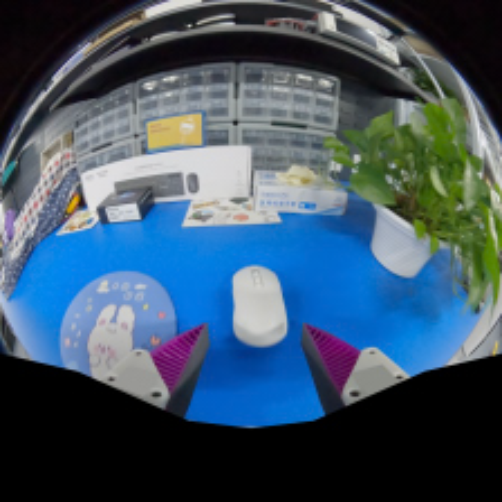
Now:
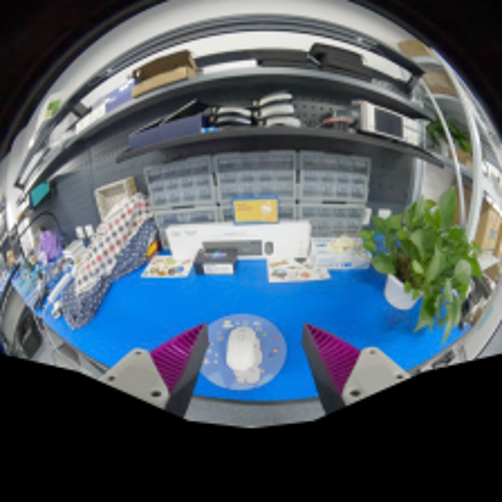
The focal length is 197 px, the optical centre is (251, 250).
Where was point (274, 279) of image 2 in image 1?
[192, 222]
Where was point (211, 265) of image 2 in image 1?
[115, 208]
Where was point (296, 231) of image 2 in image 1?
[231, 158]
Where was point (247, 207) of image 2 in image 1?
[163, 127]
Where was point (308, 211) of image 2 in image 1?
[250, 135]
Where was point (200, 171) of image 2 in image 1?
[122, 101]
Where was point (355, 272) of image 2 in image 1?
[321, 216]
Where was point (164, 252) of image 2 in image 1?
[86, 206]
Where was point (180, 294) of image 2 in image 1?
[76, 249]
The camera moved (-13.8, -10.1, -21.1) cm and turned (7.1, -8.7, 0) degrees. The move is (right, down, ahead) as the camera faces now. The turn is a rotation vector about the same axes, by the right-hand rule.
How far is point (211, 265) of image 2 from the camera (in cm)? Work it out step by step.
Same point in image 1: (115, 208)
Lens distortion: too large to triangulate
Estimated depth ≈ 65.0 cm
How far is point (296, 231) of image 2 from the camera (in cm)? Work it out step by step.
Same point in image 1: (231, 158)
Lens distortion: too large to triangulate
Estimated depth ≈ 66.5 cm
